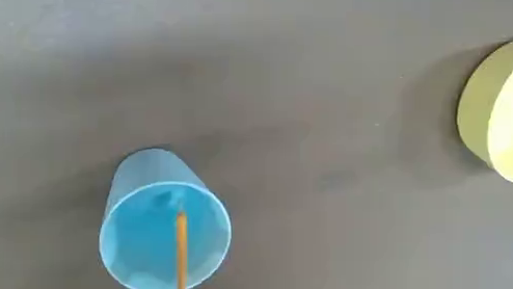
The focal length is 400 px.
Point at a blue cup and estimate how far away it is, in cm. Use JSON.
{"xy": [163, 181], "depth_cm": 20.9}
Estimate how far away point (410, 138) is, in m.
0.33
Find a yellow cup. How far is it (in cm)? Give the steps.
Position in the image: (495, 110)
Opposite edges: (495, 51), (495, 168)
Span in the image = 168 - 51 = 117 px
True span: about 9.0 cm
Distance from the camera = focal length * true span / span in the image = 400 * 9.0 / 117 = 30.8 cm
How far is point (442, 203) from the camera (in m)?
0.37
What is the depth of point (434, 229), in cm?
37.8
